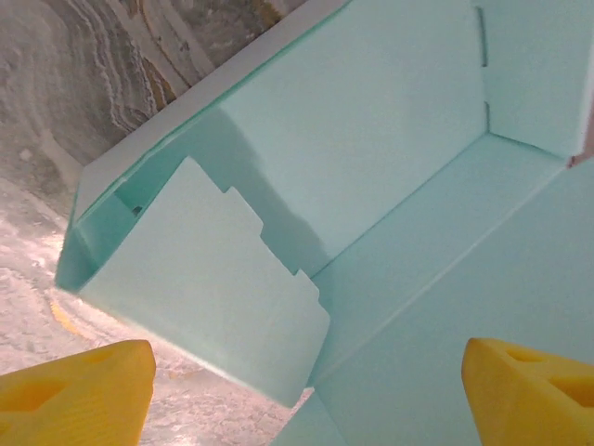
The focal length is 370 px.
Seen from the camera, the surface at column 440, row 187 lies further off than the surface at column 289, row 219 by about 24 mm.
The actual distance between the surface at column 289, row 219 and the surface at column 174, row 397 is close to 101 mm.
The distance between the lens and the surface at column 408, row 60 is 137 mm.
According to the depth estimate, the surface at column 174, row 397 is 169 mm from the camera.
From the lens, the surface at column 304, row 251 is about 162 mm away.
